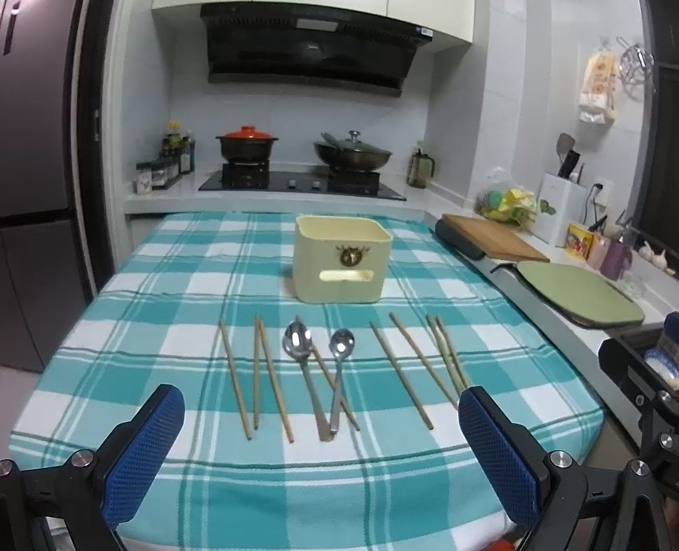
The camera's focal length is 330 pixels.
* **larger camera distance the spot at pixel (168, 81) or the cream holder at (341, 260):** spot at pixel (168, 81)
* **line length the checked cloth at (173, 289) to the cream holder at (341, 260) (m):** 0.314
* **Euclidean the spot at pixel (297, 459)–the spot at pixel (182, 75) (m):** 1.593
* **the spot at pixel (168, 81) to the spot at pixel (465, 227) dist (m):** 1.369
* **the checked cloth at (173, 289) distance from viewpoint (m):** 0.556
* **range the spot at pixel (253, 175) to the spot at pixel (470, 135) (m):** 0.868
